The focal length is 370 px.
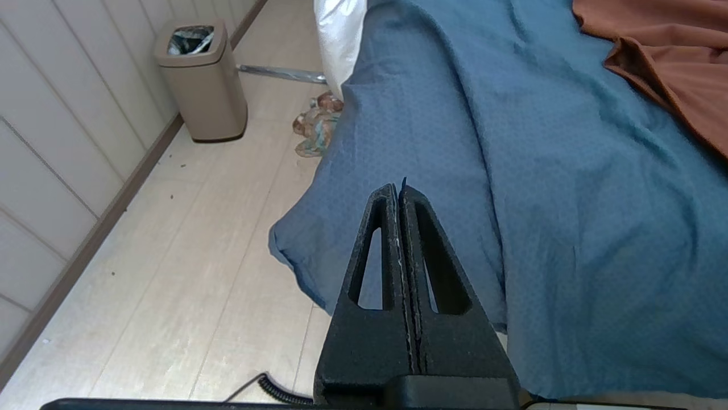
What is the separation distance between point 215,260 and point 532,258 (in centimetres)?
80.1

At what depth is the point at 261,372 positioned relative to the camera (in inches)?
30.45

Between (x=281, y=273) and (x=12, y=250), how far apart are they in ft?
1.763

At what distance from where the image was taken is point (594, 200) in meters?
0.326

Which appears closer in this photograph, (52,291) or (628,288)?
(628,288)

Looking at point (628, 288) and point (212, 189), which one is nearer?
point (628, 288)

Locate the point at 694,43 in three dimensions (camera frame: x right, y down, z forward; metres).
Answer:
(0.395, -0.198, 0.442)

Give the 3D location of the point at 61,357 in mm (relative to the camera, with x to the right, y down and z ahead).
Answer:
(-648, 318, 780)

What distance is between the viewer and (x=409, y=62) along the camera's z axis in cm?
38.3

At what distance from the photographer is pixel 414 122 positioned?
1.141 feet

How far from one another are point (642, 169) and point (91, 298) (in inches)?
42.41

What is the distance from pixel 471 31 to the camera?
1.355 feet

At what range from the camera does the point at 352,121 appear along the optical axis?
347mm

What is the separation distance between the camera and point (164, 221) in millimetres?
1012

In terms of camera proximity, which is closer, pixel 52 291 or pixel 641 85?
pixel 641 85

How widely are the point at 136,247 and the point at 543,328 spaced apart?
96.4cm

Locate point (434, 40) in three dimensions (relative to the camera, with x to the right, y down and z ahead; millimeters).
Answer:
(75, -182, 399)

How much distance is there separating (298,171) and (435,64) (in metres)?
0.813

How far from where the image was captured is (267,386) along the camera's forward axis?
0.752 metres

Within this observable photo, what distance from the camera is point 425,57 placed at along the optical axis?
1.266 ft

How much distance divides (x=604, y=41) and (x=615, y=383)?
40.9cm
